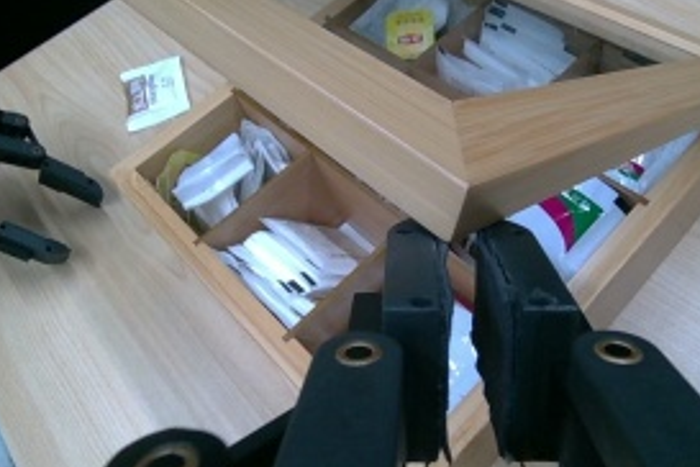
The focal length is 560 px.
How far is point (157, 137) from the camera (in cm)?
29.7
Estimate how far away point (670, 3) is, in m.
0.394
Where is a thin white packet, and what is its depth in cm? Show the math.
Pixel: (155, 85)
Edges: (129, 101), (183, 84)
Size in the image = √((183 - 129)² + (101 - 84)²) = 57 px
Physical size ≈ 4.5 cm
Depth = focal length × physical size / size in the image = 560 × 4.5 / 57 = 44.2 cm
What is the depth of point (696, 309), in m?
0.276
